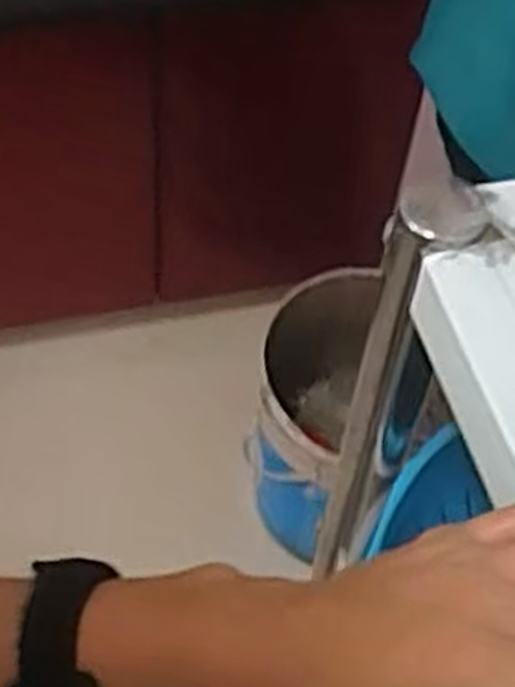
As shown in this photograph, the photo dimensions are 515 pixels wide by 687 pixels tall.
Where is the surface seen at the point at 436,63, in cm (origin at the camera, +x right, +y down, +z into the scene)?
(17.8, -28.0, 105.3)

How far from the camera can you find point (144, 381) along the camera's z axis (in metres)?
1.744

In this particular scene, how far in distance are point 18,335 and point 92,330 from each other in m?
0.123

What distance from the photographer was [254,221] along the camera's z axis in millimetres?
1740

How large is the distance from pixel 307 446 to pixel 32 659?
37.81 inches

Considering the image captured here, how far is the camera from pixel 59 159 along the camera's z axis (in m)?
1.766

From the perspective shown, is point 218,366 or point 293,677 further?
point 218,366

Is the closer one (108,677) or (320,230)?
(108,677)

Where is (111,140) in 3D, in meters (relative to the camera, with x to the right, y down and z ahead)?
(-0.238, -0.333, 1.736)

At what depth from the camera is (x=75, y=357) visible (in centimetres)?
176.3

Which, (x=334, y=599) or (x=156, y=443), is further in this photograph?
(x=156, y=443)

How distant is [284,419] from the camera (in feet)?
4.410

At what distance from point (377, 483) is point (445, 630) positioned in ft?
0.929

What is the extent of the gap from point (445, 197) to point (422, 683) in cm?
21.6

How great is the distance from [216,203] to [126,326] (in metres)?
0.249

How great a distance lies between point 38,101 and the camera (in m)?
1.708

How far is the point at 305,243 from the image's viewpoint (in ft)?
5.642

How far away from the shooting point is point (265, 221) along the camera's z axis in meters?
1.733

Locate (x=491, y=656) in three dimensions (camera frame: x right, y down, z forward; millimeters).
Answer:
(72, 96, 343)

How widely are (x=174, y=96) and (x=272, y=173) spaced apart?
19.4 cm

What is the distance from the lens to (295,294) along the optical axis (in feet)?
4.932
